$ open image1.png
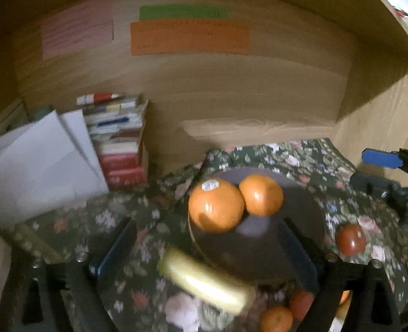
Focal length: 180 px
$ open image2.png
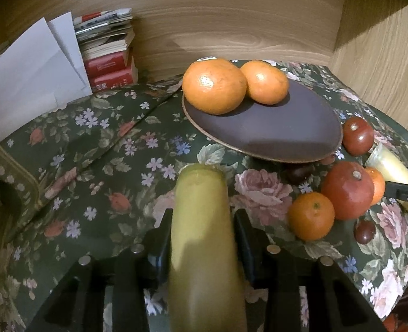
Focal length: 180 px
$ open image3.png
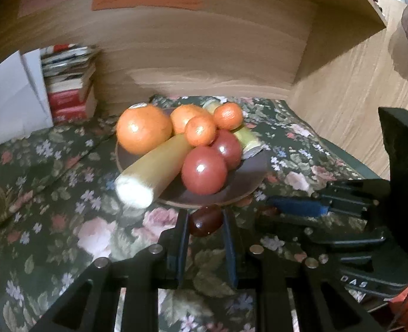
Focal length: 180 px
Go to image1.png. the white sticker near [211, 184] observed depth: 21 centimetres
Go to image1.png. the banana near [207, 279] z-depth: 15 centimetres
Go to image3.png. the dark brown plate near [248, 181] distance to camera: 20 centimetres
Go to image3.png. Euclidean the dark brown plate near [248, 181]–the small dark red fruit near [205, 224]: 11 centimetres
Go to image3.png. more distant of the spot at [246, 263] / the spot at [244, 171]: the spot at [244, 171]
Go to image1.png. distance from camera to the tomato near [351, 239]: 17 centimetres
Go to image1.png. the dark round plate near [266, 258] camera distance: 19 centimetres
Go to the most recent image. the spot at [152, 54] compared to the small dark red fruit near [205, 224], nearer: the small dark red fruit near [205, 224]
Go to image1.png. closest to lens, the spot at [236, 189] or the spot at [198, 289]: the spot at [198, 289]
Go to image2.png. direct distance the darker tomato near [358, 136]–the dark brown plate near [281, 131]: 10 centimetres
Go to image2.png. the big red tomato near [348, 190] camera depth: 10 centimetres
